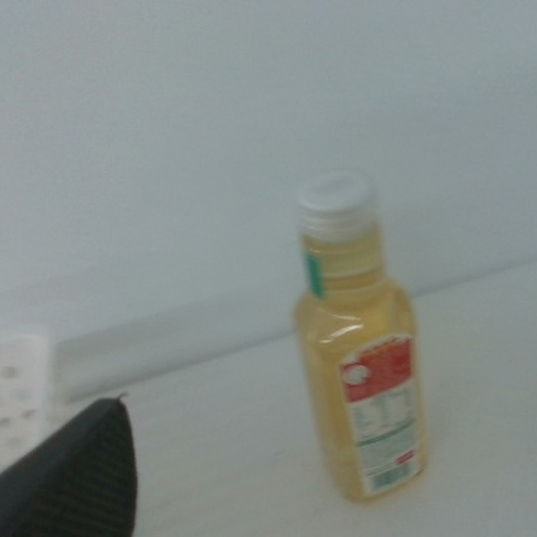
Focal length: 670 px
Query: The yellow juice bottle: how wide? I need it in centimetres.
Result: 6.1
Query: Give me the range from the camera to the yellow juice bottle. I need it in centimetres.
Result: 33.5
